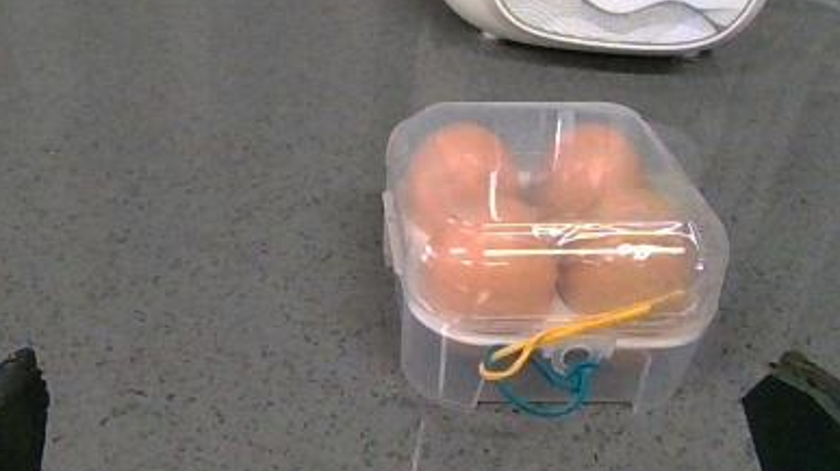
How far from the tips of my gripper is the box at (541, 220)? Round it.
Answer:
Approx. 7 inches
